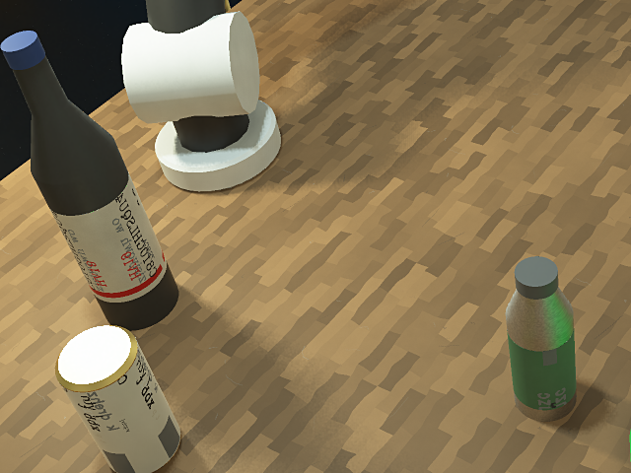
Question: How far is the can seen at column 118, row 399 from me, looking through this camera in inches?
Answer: approximately 28.8 inches

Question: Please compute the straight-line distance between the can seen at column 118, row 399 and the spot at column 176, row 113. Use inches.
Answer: approximately 15.0 inches

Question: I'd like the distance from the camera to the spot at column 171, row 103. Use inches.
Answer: approximately 39.5 inches

